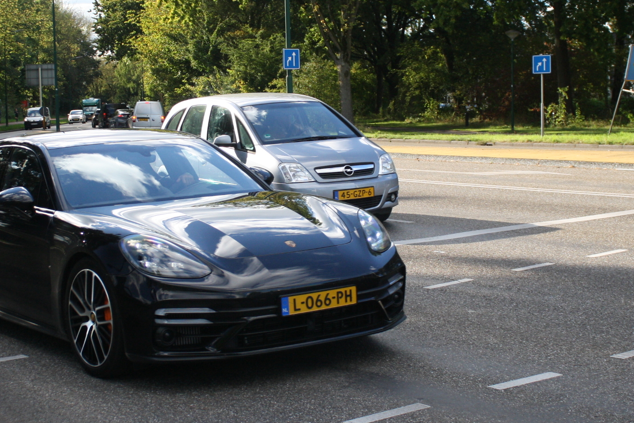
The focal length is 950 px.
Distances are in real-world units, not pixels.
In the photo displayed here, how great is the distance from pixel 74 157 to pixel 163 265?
161 cm

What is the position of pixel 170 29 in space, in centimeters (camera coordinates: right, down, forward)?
(-928, -1154, 5941)

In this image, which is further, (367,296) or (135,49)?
(135,49)

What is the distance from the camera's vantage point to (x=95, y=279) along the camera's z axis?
5.53m

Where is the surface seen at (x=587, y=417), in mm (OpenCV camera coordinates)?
(1300, 991, 4682)

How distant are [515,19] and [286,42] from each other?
1066 centimetres

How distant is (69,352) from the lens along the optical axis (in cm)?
629

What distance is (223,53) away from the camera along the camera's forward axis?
5614cm

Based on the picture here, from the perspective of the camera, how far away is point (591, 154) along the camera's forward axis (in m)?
22.9

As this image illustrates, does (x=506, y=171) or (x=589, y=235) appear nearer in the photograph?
(x=589, y=235)

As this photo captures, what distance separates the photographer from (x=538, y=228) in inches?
449

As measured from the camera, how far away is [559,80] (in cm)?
3910

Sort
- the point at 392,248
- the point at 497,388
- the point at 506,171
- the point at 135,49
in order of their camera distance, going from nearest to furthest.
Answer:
the point at 497,388 < the point at 392,248 < the point at 506,171 < the point at 135,49

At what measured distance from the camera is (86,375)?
5.68 meters

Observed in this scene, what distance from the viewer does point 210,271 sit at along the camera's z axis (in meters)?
5.25

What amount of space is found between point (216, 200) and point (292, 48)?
27079mm

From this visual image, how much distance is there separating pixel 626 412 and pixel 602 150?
825 inches

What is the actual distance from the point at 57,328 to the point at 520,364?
9.29 feet

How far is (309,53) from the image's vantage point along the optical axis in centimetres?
5056

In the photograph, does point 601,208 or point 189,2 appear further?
point 189,2

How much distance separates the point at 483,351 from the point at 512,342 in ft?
1.00

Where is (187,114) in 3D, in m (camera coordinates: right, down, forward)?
(-1.82, -1.35, 13.20)

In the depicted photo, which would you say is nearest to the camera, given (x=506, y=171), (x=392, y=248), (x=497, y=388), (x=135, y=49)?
(x=497, y=388)
